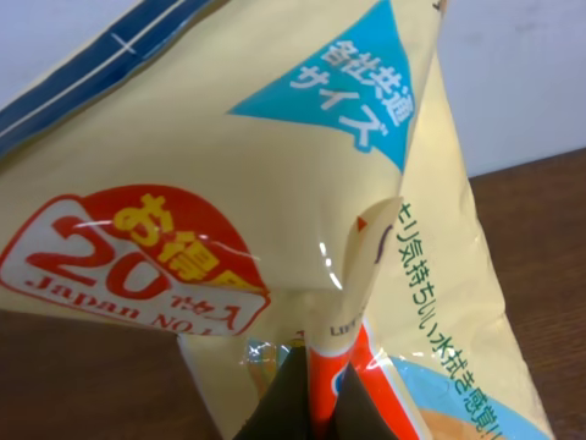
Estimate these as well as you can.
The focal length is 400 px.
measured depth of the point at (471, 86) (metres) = 0.244
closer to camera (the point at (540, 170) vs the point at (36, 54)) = point at (36, 54)
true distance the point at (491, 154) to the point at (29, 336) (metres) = 0.369
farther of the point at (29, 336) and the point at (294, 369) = point at (29, 336)
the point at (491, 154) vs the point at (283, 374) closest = point at (283, 374)
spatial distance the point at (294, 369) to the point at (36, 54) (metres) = 0.206
